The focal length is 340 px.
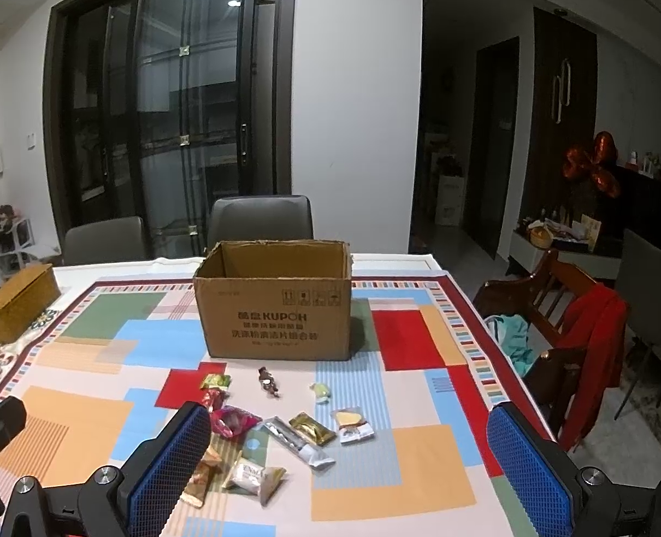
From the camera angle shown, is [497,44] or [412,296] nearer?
[412,296]

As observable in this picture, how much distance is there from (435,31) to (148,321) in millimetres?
4231

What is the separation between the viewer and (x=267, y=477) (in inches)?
11.95

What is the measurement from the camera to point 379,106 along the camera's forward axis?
56.61 inches

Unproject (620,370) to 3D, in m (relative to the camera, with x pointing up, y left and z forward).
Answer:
(-0.244, -0.753, 0.604)

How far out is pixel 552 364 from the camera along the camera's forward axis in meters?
0.577

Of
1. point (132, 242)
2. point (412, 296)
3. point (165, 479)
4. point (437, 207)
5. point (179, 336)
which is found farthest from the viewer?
point (437, 207)

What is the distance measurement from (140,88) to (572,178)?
3.017m

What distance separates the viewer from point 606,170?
1932 millimetres

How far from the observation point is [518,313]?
90.2 cm

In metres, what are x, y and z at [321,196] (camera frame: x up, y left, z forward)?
(0.350, 0.045, 1.612)

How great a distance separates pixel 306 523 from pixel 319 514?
0.018 m

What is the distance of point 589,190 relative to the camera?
2.090m

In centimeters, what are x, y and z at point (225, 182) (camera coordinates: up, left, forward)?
(46.3, 55.7, 170.1)

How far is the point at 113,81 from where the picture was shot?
1430mm

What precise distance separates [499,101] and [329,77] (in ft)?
7.105

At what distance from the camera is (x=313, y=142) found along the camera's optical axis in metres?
1.508

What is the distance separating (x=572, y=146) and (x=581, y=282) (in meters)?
2.130

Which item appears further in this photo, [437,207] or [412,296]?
[437,207]

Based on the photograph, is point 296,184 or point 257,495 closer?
point 257,495

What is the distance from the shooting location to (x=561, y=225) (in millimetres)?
2137

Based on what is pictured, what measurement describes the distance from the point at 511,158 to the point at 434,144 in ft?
4.461

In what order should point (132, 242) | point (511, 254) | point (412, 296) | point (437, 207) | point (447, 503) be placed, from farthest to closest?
point (437, 207)
point (511, 254)
point (132, 242)
point (412, 296)
point (447, 503)
